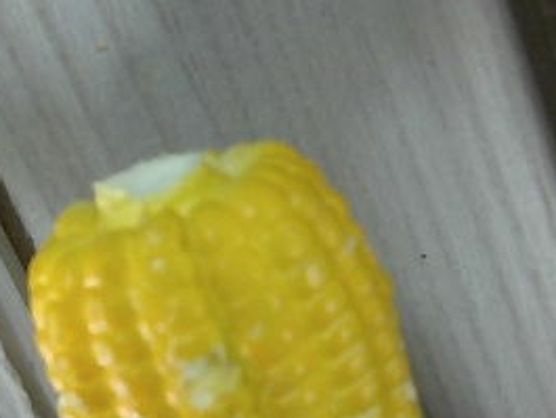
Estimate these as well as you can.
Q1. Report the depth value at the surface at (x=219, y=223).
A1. about 13.1 centimetres

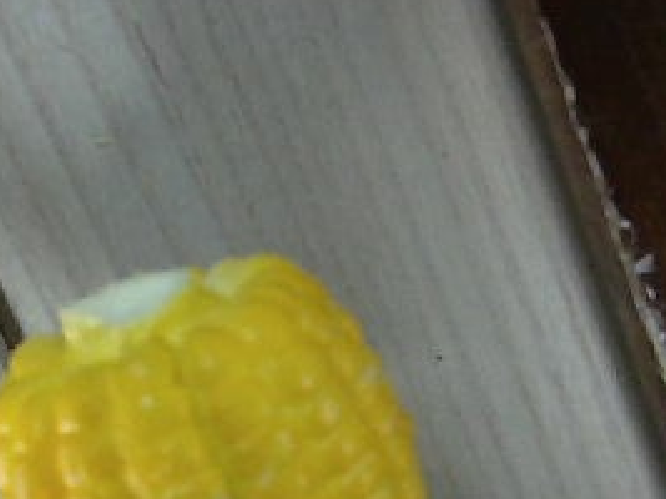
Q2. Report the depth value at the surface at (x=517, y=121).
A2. about 26.7 centimetres

